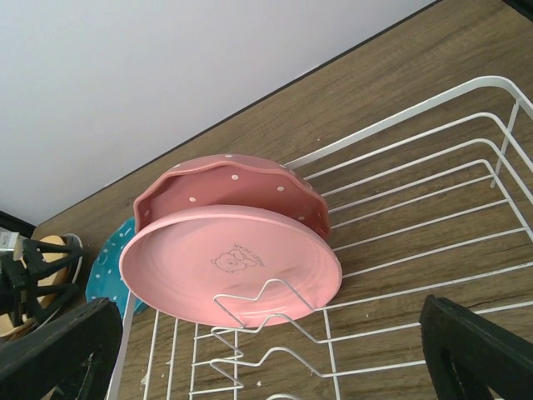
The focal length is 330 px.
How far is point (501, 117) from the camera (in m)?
0.36
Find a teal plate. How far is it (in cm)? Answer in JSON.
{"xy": [104, 283], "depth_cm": 52.9}
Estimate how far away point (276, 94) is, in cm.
61.4
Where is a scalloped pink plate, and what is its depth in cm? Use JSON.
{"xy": [231, 179], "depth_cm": 28.7}
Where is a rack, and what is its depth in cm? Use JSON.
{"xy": [515, 196], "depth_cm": 31.3}
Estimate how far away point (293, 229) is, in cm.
23.7
